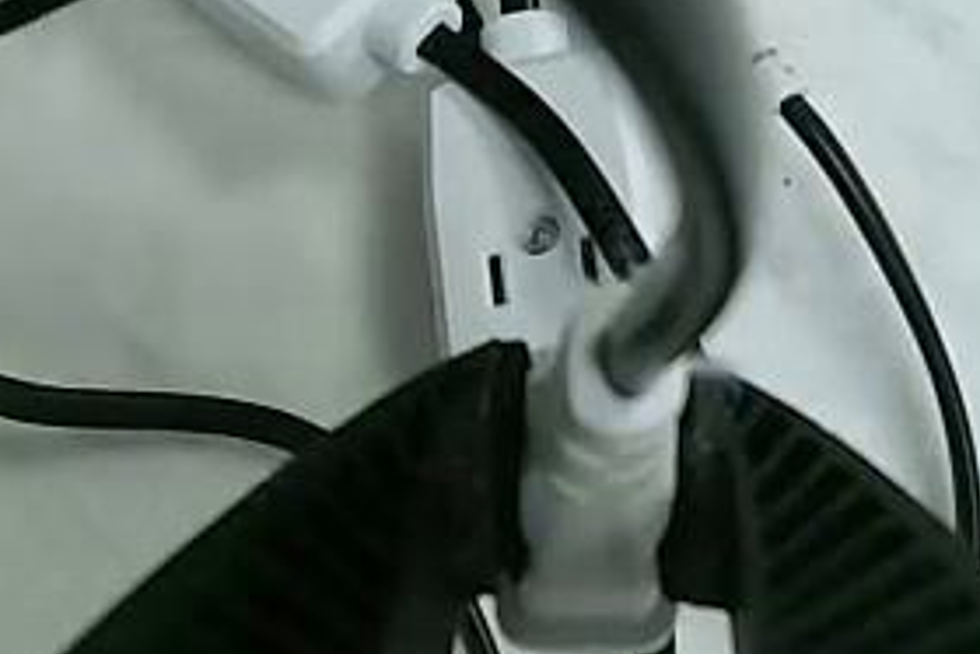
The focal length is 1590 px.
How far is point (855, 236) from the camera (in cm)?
21.9
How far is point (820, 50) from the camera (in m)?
0.23
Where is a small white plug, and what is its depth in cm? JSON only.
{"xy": [596, 484], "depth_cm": 12.3}
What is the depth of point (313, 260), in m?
0.22
